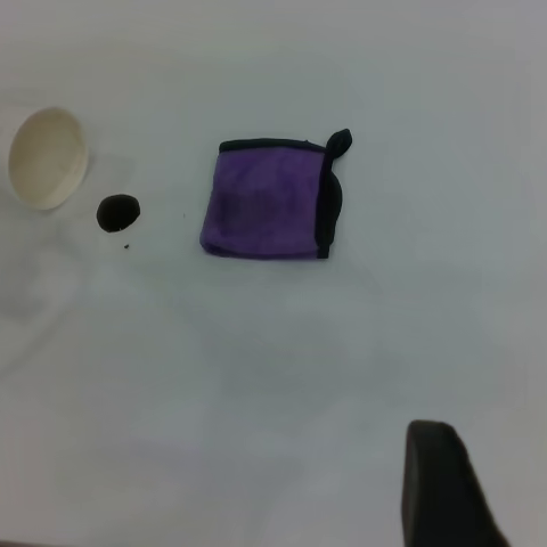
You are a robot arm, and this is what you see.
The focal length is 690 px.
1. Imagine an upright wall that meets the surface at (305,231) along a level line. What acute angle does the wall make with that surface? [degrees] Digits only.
85
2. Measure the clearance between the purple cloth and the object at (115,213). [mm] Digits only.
62
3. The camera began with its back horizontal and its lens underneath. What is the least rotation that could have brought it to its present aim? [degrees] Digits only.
33
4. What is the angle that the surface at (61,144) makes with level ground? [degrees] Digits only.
80
